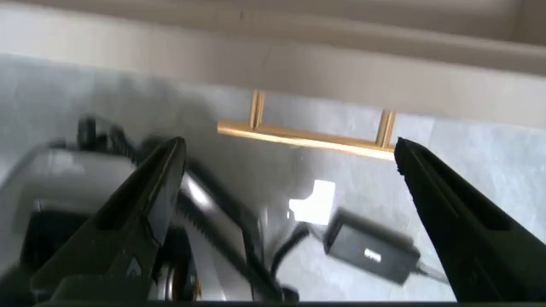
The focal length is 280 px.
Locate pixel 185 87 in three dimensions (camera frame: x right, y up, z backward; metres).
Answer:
(-0.202, 0.160, -0.656)

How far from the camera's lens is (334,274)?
73.4cm

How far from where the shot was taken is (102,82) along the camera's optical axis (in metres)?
0.670

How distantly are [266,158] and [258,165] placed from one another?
0.091ft

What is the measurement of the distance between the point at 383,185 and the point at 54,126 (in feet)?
2.726

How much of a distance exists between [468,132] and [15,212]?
88.4 centimetres

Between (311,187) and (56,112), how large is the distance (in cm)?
65.8

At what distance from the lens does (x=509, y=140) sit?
0.616 m

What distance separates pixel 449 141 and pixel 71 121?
91.1cm

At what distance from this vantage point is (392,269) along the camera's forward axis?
2.266 feet

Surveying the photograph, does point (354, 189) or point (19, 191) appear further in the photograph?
point (354, 189)

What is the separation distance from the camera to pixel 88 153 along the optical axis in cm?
44.7

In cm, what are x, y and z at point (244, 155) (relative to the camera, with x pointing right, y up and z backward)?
(-6.5, -0.2, -68.0)

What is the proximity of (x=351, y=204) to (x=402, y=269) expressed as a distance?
207 mm

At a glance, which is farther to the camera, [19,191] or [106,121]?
[106,121]

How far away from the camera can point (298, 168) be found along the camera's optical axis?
674 millimetres

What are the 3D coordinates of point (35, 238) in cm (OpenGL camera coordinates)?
(-37.4, -13.3, -43.8)

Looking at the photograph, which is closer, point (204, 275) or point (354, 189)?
point (204, 275)

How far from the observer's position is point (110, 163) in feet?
1.449

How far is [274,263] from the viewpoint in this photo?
0.747 m

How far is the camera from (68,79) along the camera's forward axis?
67.3 cm
